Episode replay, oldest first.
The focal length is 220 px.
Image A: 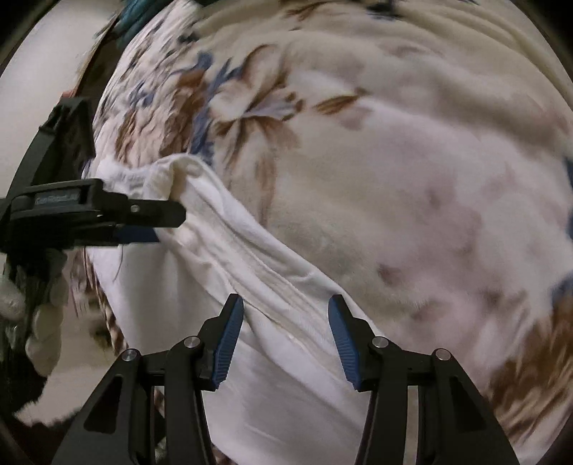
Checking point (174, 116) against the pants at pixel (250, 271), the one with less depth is the pants at pixel (250, 271).
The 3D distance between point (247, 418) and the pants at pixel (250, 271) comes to 0.127 m.
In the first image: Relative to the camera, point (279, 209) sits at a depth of 0.122 m.
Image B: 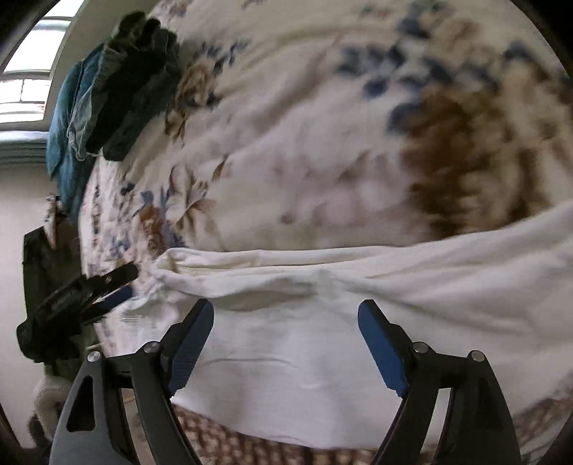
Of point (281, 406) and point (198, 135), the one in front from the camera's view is point (281, 406).
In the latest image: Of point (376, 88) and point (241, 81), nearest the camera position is point (376, 88).
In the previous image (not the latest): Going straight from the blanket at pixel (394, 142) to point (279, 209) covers 0.070 m.
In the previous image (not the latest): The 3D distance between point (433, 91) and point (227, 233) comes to 0.148 m.
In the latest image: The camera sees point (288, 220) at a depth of 0.170 m.
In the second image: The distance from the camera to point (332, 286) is 0.151 m.
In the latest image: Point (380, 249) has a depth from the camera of 0.136 m.
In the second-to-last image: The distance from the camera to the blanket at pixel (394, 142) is 0.088 m.
